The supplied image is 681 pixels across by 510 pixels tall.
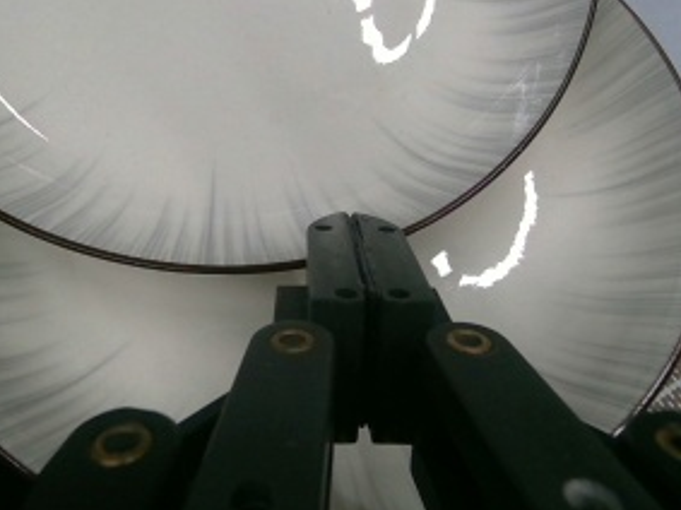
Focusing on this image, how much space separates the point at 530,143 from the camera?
142 mm

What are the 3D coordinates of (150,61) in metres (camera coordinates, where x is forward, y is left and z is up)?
(0.152, 0.057, 0.058)

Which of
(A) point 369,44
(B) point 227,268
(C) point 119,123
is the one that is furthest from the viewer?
(A) point 369,44

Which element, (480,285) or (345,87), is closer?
(480,285)

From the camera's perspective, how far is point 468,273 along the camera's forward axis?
133 mm

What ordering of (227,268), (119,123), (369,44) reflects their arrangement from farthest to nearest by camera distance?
(369,44) > (119,123) > (227,268)

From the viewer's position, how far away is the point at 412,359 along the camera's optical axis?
0.253ft

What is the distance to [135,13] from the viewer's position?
15.5 cm

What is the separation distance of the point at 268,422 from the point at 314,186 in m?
0.090

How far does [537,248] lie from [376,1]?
0.312 ft

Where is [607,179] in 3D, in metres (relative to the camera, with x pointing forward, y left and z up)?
(0.134, -0.066, 0.019)

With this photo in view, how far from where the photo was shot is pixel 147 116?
146 millimetres

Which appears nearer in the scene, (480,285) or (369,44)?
(480,285)

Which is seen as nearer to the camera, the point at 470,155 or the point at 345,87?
the point at 470,155

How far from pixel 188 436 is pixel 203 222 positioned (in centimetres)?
7.7

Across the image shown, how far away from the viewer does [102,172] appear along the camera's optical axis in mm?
132

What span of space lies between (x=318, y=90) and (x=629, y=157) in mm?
86

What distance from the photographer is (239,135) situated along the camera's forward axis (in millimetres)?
147

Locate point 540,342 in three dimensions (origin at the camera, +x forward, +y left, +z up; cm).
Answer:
(12.3, -4.5, -2.0)

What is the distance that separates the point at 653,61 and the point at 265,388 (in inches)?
5.04

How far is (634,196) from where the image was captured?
127mm

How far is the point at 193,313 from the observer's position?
4.69 inches

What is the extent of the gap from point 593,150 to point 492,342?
9.0 cm
